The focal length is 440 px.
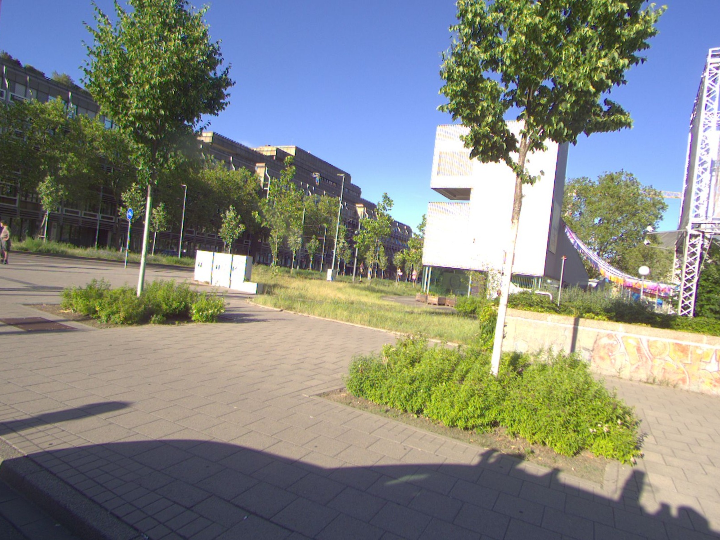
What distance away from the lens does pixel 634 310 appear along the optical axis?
12.4 metres

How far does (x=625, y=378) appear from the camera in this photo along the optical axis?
7602 mm

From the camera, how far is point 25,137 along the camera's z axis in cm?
5058

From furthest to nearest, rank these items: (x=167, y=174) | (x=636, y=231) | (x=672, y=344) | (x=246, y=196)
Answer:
(x=246, y=196)
(x=636, y=231)
(x=167, y=174)
(x=672, y=344)

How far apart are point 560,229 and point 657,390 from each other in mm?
30964

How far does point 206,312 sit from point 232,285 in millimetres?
11055

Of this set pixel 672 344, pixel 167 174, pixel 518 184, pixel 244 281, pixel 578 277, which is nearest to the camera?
pixel 518 184

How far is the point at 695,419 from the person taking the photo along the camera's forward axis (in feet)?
17.6

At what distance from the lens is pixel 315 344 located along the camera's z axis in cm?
779

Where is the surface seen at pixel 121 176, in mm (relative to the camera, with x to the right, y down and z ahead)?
(-31699, -11922, 61114)

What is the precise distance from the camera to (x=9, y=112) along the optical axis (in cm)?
5003

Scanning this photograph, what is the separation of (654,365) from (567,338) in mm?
1441

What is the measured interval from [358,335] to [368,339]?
484mm

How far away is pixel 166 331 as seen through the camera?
7.54m

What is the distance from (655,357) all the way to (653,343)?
23cm

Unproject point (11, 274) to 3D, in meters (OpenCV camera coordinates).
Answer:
(-11.14, 0.15, 14.76)

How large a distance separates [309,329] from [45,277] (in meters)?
10.8

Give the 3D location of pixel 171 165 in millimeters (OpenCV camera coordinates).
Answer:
(-3735, -1993, 9068)

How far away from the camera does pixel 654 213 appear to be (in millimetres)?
64945

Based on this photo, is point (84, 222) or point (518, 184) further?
point (84, 222)

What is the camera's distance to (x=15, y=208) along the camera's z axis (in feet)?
193

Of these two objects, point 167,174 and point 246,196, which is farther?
point 246,196

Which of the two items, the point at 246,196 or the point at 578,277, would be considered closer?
the point at 578,277
